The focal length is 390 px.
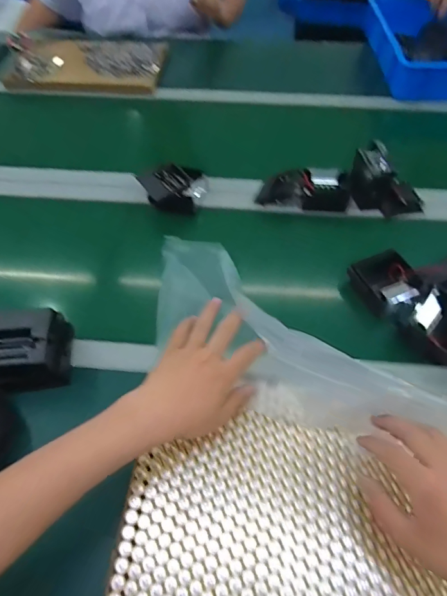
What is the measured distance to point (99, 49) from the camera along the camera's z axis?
110.5 cm

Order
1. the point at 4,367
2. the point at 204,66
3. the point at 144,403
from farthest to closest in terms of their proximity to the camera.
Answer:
1. the point at 204,66
2. the point at 4,367
3. the point at 144,403

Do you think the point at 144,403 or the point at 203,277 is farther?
the point at 203,277

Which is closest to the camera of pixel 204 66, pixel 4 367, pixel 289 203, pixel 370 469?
pixel 370 469

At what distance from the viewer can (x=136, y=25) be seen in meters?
1.149

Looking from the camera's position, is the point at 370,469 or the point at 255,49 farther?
the point at 255,49

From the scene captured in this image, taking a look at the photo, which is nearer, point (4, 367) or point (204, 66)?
point (4, 367)

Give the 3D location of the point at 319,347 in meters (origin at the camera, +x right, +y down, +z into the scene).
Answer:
(0.092, 0.047, 0.375)

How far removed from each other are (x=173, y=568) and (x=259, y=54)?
4.209 feet

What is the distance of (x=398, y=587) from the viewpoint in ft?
1.254

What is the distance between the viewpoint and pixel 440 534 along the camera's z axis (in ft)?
1.046

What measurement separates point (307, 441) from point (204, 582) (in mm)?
176

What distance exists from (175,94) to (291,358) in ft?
2.837

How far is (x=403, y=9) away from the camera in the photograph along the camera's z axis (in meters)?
1.134

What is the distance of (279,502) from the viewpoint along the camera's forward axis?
0.422m

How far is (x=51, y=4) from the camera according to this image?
1.244 metres

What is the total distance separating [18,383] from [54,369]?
47mm

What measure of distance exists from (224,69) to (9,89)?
590 millimetres

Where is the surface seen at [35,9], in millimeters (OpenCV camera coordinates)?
(-597, -914, 1245)

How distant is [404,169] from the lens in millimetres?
1159

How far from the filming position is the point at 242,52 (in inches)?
45.23

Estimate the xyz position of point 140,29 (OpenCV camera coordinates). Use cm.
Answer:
(-24.4, -78.6, 115.3)
